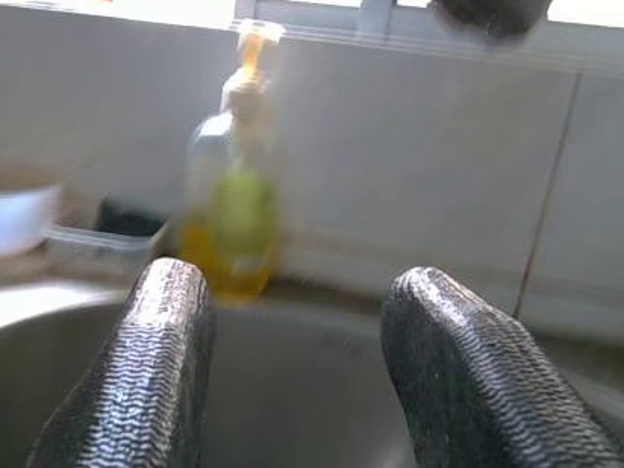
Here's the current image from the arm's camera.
**Question:** Find the distance between the spot at pixel (258, 336) and the spot at pixel (121, 227). (Unit: millimeters)
**Answer:** around 142 mm

**Question:** Find the distance between the spot at pixel (176, 32) and the spot at pixel (503, 115). (Unit: millimeters)
**Answer:** around 255 mm

**Question:** Find the distance between the spot at pixel (576, 217) and the spot at pixel (542, 174). (Unit: millimeters)
**Answer:** around 39 mm

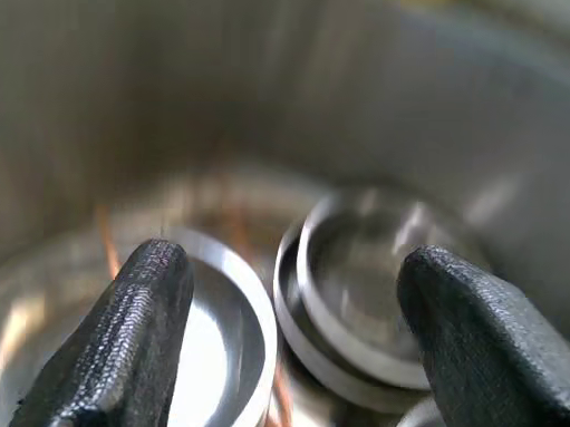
**Question:** Find the distance between the spot at pixel (166, 361) and the spot at pixel (216, 337). (Unit: millimeters)
**Answer:** around 223 mm

**Question:** Find the distance between the spot at pixel (318, 394) and the spot at pixel (243, 348). (Unit: millimeters)
**Answer:** around 76 mm

**Question:** Find the distance between the spot at pixel (89, 352) and the spot at pixel (64, 255). (Unit: millimeters)
**Answer:** around 275 mm

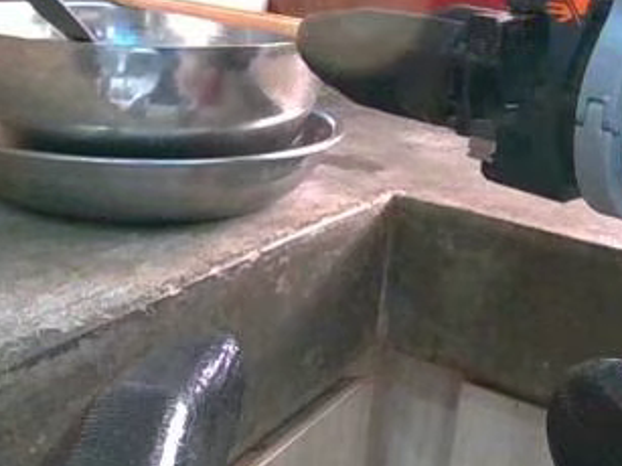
**Question:** Find the distance between the spot at pixel (337, 27) and the spot at pixel (264, 240). (Unit: millimeters)
**Answer:** around 80 mm

**Question:** Find the distance between the spot at pixel (150, 444) and the spot at pixel (620, 59). (Unit: millimeters)
**Answer:** around 165 mm

**Question:** Find the distance between the spot at pixel (333, 203) and the spot at pixel (11, 148). (Unit: millimeters)
**Answer:** around 133 mm

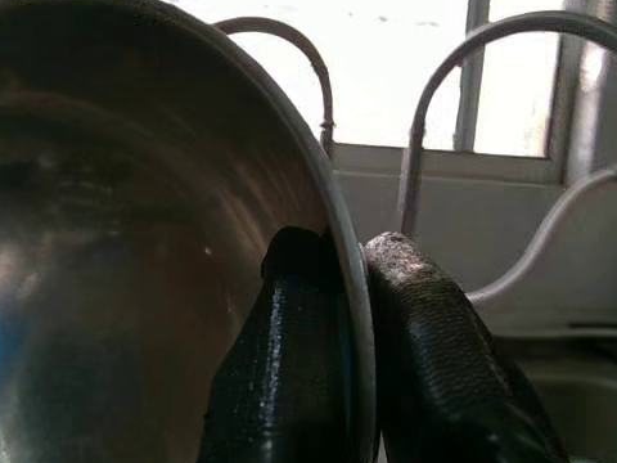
**Question:** Find the distance between the spot at pixel (30, 214) and the spot at pixel (291, 144). (Unit: millimeters)
**Answer:** around 86 mm

**Question:** Find the distance between the spot at pixel (298, 120) and the spot at pixel (399, 306). (Unit: millimeters)
**Answer:** around 31 mm

**Question:** Find the distance between the spot at pixel (463, 147) and the spot at pixel (189, 286). (Unit: millimeters)
**Answer:** around 587 mm

